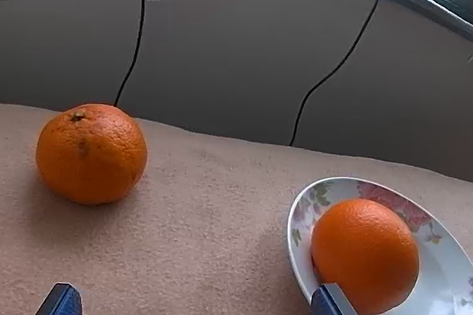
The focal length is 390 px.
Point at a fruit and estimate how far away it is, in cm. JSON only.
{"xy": [92, 151], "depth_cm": 22.9}
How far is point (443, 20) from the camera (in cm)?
45.2
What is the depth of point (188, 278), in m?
0.232
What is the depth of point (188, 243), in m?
0.254
